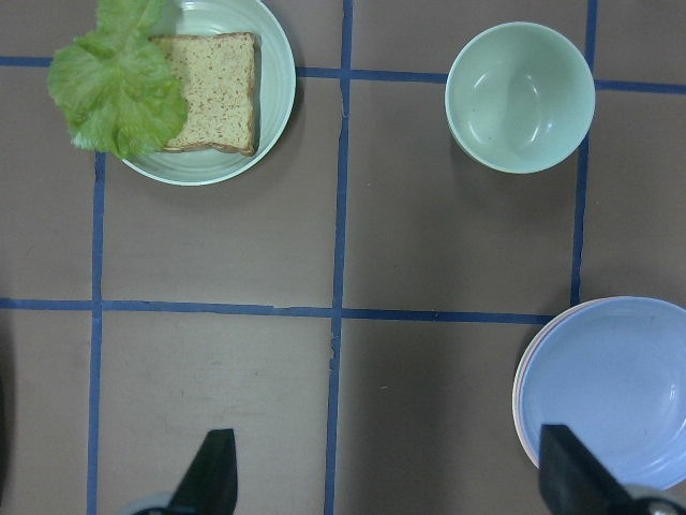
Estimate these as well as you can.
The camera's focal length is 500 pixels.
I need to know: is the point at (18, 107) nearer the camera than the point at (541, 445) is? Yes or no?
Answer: no
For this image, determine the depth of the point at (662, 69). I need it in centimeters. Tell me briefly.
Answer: 49.5 cm from the camera.
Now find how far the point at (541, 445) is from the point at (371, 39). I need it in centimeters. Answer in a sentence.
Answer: They're about 44.4 cm apart.
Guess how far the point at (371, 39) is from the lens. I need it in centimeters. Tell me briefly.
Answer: Close to 49.1 cm.
